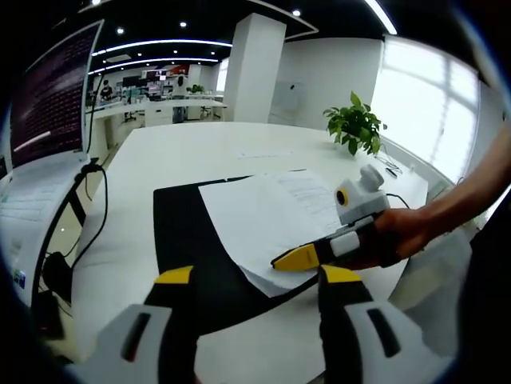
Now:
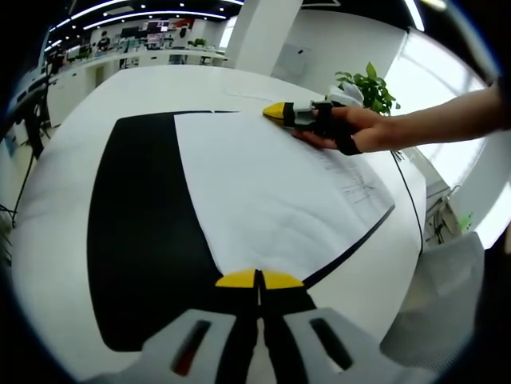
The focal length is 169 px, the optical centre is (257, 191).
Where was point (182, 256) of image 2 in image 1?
[225, 281]
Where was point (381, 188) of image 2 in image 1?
hidden
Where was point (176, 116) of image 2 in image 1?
[200, 187]
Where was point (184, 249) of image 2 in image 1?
[225, 277]
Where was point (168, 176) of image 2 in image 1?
[208, 236]
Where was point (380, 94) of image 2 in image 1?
[367, 120]
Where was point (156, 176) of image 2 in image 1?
[200, 236]
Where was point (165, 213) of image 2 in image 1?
[211, 258]
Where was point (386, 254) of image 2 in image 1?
hidden
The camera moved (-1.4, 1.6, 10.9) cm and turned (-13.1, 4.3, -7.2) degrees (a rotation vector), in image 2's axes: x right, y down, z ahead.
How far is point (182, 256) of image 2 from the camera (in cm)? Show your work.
Match in image 1: (225, 281)
Lens distortion: too large to triangulate
Depth by eye ≈ 11.3 cm
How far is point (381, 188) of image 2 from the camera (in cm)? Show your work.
Match in image 1: hidden, so can't triangulate
Depth by eye ≈ 28.6 cm
